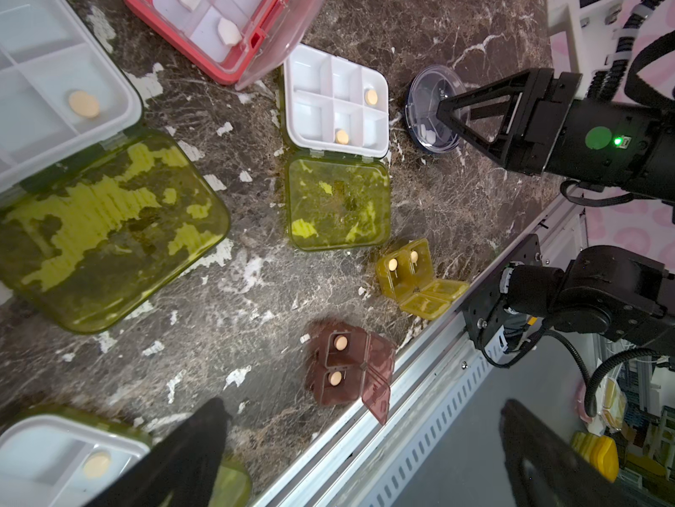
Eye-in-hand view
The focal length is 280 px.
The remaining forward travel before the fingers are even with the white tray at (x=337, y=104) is 175 millimeters.
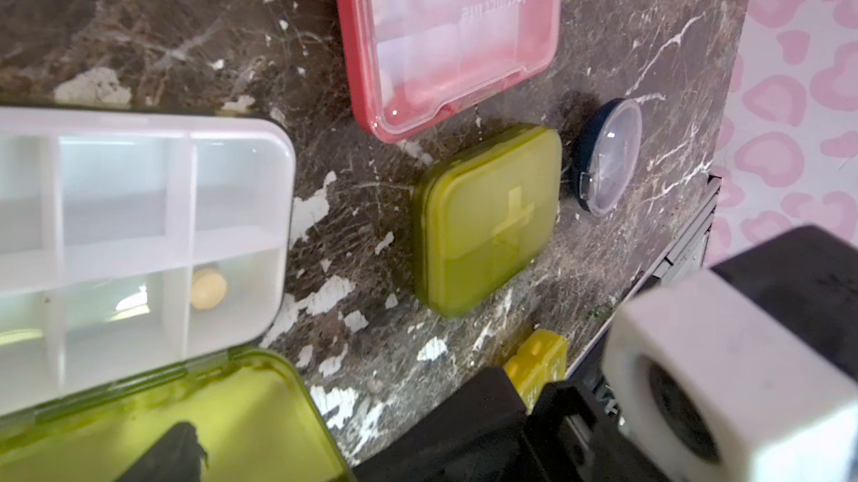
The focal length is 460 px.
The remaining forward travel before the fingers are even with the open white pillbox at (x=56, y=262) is 30 millimeters.
